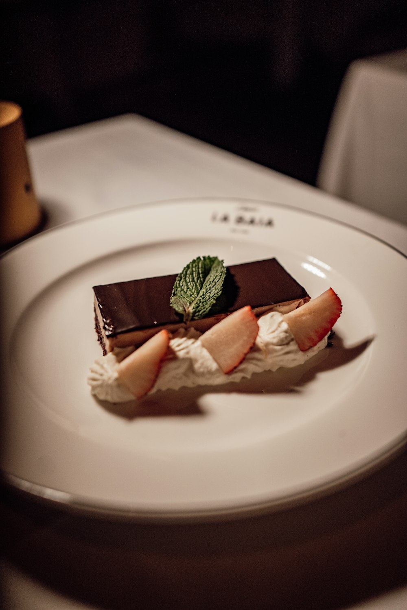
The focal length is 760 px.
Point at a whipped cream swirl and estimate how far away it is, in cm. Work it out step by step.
Position in the image: (201, 363)
Edges: (88, 381), (326, 339)
Size in the image = √((326 - 88)² + (381 - 339)²) = 242 px
Physical size ≈ 11.9 cm
Depth = focal length × physical size / size in the image = 760 × 11.9 / 242 = 37.4 cm
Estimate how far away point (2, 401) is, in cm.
35.1
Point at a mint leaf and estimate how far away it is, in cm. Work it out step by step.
Position in the image: (198, 287)
Edges: (181, 314), (216, 256)
Size in the image = √((216 - 181)² + (314 - 256)²) = 68 px
Physical size ≈ 3.6 cm
Depth = focal length × physical size / size in the image = 760 × 3.6 / 68 = 40.2 cm
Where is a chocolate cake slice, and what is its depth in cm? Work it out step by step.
Position in the image: (157, 313)
Edges: (95, 319), (298, 284)
Size in the image = √((298 - 95)² + (319 - 284)²) = 206 px
Physical size ≈ 11.0 cm
Depth = focal length × physical size / size in the image = 760 × 11.0 / 206 = 40.6 cm
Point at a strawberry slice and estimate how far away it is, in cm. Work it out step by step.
Position in the image: (144, 364)
Edges: (129, 389), (166, 330)
Size in the image = √((166 - 129)² + (389 - 330)²) = 70 px
Physical size ≈ 3.3 cm
Depth = focal length × physical size / size in the image = 760 × 3.3 / 70 = 35.8 cm
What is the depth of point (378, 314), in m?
0.40
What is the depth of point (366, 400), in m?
0.35
